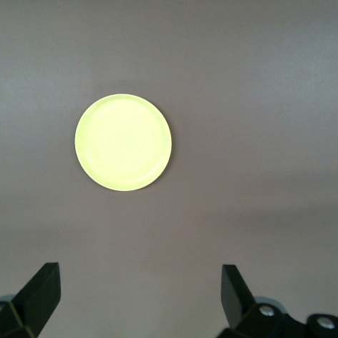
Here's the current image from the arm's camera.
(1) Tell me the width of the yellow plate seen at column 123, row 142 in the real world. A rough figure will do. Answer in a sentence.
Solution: In reality, the yellow plate seen at column 123, row 142 is 7 in wide.
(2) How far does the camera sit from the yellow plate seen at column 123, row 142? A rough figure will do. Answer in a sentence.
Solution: Seen from the camera, the yellow plate seen at column 123, row 142 lies at a depth of 21 in.
